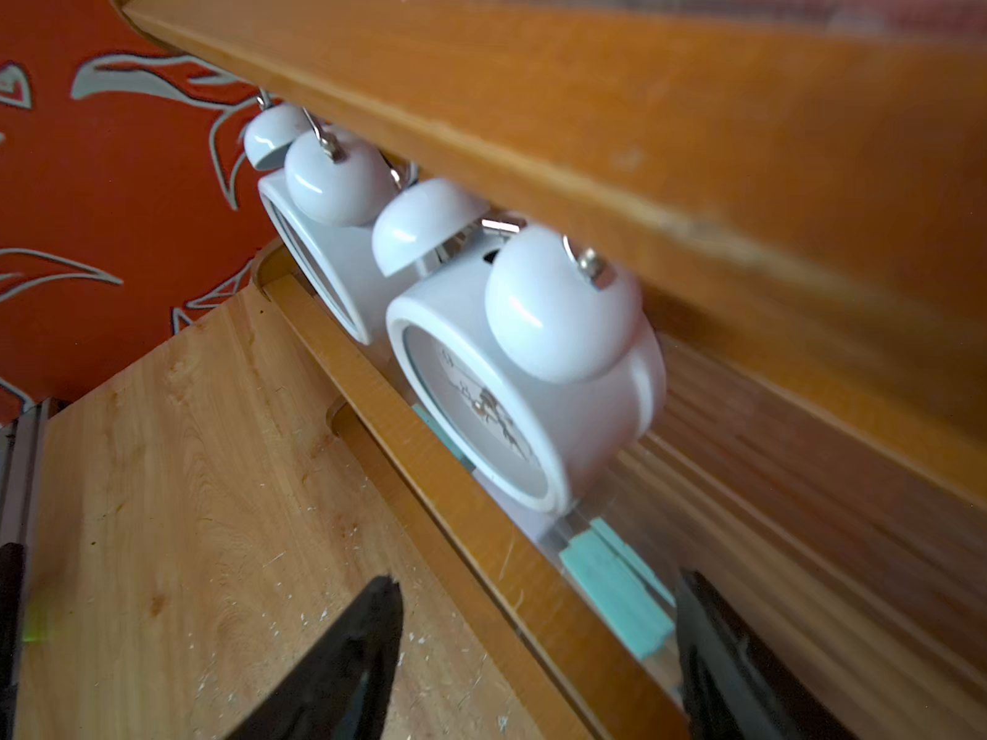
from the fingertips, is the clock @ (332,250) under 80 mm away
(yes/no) no
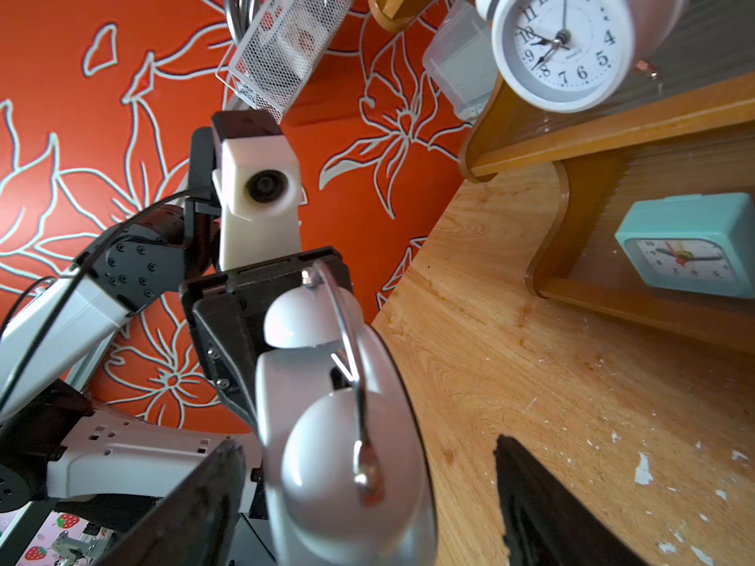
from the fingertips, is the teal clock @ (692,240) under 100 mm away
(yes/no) no
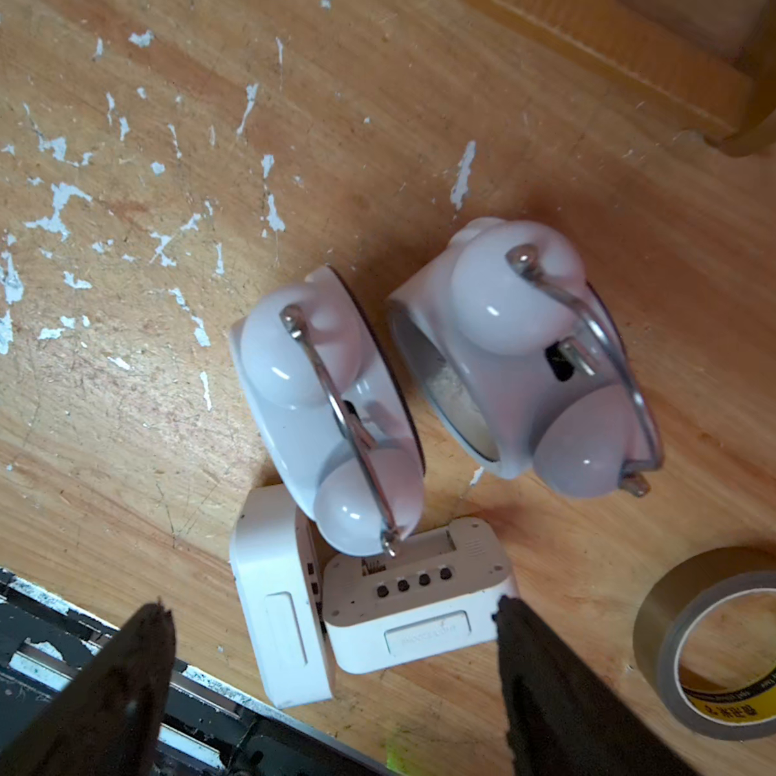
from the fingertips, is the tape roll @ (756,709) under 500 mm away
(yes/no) yes
